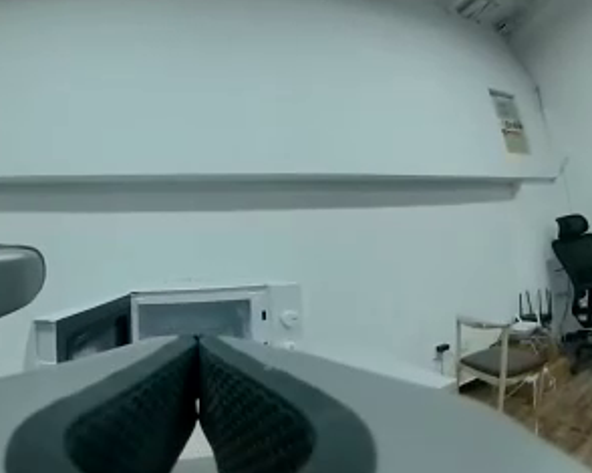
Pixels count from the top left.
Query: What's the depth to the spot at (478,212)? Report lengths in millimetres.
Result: 2237 millimetres
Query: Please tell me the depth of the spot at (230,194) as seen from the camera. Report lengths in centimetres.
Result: 152.4 centimetres
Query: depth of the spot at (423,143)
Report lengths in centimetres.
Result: 189.1 centimetres
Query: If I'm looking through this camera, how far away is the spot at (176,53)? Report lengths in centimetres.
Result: 133.1 centimetres
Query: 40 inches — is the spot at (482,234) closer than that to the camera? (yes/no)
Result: No
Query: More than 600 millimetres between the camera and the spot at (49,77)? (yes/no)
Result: Yes
